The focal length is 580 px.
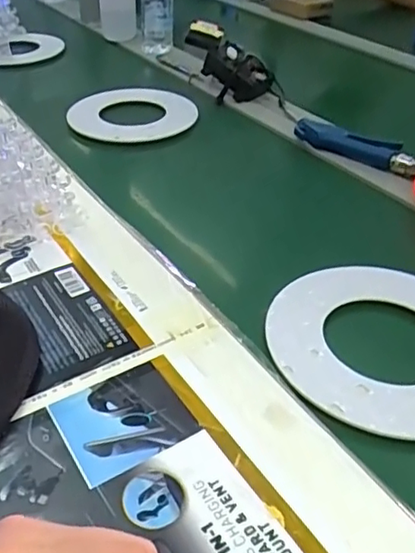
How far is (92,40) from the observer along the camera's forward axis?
118.6cm

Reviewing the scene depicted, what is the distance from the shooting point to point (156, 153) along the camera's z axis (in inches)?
32.17

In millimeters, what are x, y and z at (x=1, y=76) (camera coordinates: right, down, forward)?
(-400, -389, 1092)

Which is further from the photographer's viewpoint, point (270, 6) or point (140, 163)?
point (270, 6)

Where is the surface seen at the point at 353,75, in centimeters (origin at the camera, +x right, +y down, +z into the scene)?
(39.5, -54.9, 161.2)

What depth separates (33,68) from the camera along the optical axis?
1.08m

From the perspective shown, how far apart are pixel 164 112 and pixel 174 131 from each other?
6.0cm

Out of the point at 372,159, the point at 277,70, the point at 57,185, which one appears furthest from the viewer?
the point at 277,70

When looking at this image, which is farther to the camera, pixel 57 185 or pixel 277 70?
pixel 277 70

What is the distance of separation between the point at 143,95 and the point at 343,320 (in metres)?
0.55

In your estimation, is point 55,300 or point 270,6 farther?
point 270,6

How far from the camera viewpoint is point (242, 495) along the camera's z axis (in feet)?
1.27

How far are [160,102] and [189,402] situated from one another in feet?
1.91

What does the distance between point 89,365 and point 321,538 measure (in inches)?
8.30

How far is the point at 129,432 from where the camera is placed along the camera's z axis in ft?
1.39

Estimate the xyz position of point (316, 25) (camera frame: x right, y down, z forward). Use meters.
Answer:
(0.236, -0.547, 1.275)

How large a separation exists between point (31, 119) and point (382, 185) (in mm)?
584

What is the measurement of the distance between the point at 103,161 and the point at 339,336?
1.503ft

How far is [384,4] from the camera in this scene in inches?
57.60

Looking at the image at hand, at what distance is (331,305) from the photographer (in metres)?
0.54

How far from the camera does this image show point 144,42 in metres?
1.12

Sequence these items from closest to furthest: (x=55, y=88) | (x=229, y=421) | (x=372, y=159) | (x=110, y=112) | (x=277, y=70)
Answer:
(x=229, y=421) → (x=372, y=159) → (x=110, y=112) → (x=55, y=88) → (x=277, y=70)

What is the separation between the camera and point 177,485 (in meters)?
0.39
